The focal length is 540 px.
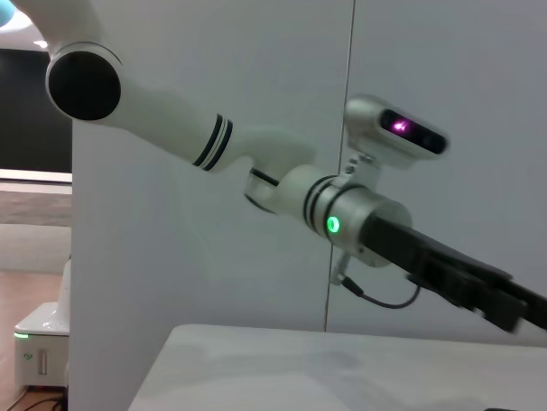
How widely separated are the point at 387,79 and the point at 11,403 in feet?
6.405

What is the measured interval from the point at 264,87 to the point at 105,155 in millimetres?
254

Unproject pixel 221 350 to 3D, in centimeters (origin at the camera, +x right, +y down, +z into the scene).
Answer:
(-6.9, 19.3, 72.7)

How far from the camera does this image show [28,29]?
490.1cm

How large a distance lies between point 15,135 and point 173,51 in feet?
15.937

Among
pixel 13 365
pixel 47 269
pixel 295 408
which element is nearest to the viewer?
pixel 295 408

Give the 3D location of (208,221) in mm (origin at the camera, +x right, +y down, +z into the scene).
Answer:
(-98, 24, 822)

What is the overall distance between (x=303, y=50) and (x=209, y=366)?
45.5cm

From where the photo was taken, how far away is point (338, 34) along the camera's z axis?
2.599 ft

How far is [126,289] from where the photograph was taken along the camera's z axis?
32.96 inches

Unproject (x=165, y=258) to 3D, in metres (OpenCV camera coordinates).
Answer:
(-0.163, 0.081, 0.830)

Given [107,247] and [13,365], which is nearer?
[107,247]

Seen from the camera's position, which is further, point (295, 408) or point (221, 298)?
point (221, 298)

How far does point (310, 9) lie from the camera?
78.7 centimetres

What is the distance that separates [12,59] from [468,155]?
509.1cm

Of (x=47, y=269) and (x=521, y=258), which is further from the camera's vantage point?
(x=47, y=269)

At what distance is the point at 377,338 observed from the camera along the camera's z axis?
32.34 inches

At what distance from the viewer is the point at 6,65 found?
5.010 m

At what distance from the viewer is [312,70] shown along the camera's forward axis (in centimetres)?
79.7

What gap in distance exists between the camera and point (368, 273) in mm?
838

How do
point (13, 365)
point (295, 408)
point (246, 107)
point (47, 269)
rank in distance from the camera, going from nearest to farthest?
point (295, 408) → point (246, 107) → point (13, 365) → point (47, 269)

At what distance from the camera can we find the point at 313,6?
2.580 feet

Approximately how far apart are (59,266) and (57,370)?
2281 mm
